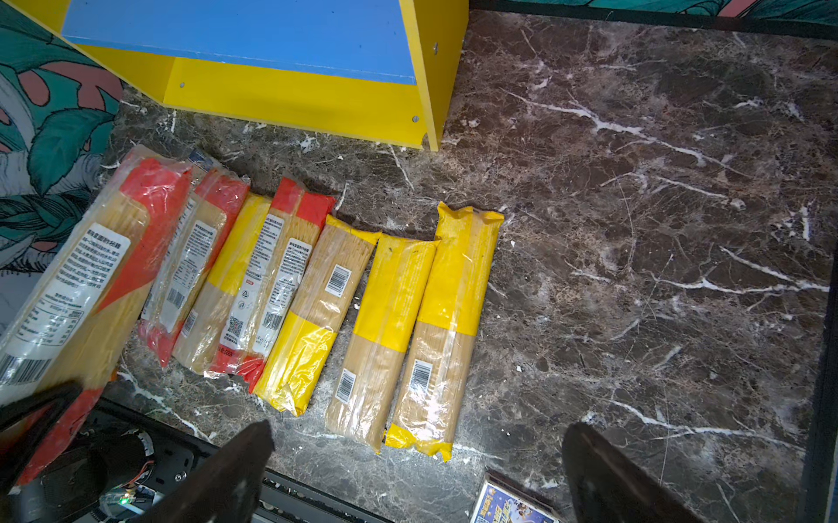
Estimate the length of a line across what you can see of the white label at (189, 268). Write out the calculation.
Physical size ≈ 16.2 cm
Edges: (165, 328), (207, 224)
Size in pixels = √((207 - 165)² + (328 - 224)²) = 112 px
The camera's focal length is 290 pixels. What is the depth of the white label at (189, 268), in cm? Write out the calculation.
Distance from the camera = focal length × physical size / size in pixels = 290 × 16.2 / 112 = 41.9 cm
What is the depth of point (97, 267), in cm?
24.9
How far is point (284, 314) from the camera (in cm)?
42.8
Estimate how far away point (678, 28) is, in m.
0.40
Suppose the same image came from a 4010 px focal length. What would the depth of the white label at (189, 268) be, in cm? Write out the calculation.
Distance from the camera = focal length × physical size / size in pixels = 4010 × 16.2 / 112 = 580.0 cm
